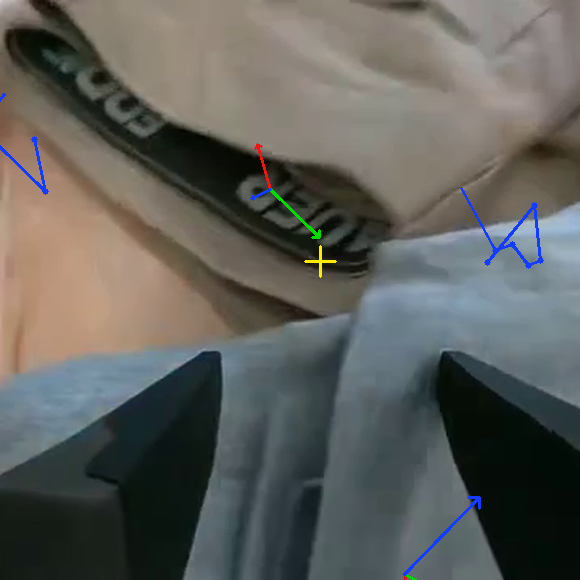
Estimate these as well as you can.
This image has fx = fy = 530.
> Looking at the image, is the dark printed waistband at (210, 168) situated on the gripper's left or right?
I'm going with left.
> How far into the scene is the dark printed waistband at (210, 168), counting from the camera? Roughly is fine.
I'd estimate 201 millimetres.
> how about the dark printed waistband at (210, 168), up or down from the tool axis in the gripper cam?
Camera frame says up.
